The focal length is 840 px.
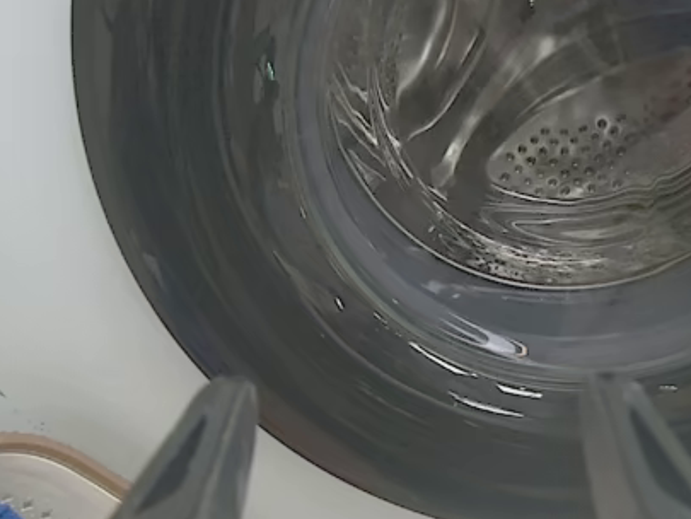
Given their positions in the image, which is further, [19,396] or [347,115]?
[19,396]

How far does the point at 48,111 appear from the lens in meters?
0.49

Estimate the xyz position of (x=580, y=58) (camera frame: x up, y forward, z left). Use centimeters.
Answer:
(10.8, 45.4, -12.7)

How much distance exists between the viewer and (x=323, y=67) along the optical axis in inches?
18.34

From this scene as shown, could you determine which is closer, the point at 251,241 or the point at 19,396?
the point at 251,241

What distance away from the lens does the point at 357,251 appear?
506mm

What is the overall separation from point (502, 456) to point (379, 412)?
0.08m

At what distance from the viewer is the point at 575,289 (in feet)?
1.70

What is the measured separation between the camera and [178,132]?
449 mm

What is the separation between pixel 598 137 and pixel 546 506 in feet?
0.74

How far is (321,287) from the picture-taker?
48.6cm

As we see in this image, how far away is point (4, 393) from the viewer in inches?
23.97

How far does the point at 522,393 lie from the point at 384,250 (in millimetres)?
122

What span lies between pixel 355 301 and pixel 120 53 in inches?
7.09

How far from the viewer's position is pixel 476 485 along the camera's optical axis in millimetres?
498

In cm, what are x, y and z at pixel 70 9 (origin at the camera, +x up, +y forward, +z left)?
(12.0, 43.2, 13.2)

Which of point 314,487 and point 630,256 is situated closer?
point 630,256

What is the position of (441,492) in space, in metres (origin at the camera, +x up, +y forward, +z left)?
(-0.145, 0.503, -0.059)

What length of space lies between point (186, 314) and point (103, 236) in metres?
0.08

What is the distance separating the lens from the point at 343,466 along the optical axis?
509 millimetres

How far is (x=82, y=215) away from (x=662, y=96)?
1.120 ft
